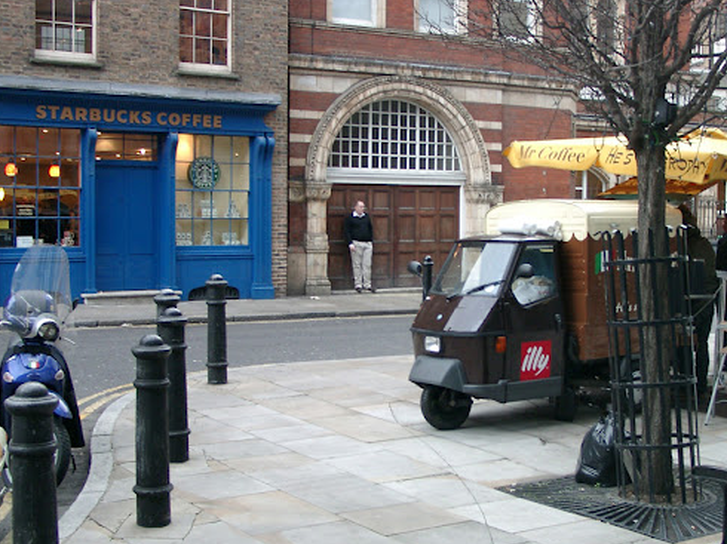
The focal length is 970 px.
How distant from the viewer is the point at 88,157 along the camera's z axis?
61.1ft

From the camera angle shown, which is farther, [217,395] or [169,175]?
[169,175]

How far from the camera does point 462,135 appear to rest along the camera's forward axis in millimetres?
22814

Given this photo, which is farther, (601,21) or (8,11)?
(8,11)

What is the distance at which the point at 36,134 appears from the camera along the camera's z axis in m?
18.3

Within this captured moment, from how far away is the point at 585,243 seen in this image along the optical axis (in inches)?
343

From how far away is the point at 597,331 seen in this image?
29.0ft

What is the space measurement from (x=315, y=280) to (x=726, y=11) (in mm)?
13698

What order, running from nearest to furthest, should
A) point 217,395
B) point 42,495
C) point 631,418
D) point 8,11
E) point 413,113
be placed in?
point 42,495
point 631,418
point 217,395
point 8,11
point 413,113

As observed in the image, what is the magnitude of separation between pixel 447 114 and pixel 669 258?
16.8 m

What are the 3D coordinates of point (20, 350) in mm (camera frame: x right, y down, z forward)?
(-2448, 559, 7078)

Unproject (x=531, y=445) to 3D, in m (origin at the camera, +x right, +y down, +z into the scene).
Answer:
(1.41, 1.45, 8.12)

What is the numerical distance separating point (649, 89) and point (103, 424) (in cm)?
542

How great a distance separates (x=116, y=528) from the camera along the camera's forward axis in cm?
601

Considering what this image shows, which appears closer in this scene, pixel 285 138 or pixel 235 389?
pixel 235 389

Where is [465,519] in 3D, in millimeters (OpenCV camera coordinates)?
(637, 1550, 6115)

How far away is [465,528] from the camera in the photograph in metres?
5.93

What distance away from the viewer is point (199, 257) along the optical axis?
20012mm

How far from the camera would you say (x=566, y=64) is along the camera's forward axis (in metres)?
7.31

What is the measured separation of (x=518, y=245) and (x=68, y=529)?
176 inches

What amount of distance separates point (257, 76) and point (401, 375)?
34.5 feet

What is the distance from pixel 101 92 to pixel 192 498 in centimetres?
1322

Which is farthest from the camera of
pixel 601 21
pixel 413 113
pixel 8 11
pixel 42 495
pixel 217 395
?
pixel 413 113
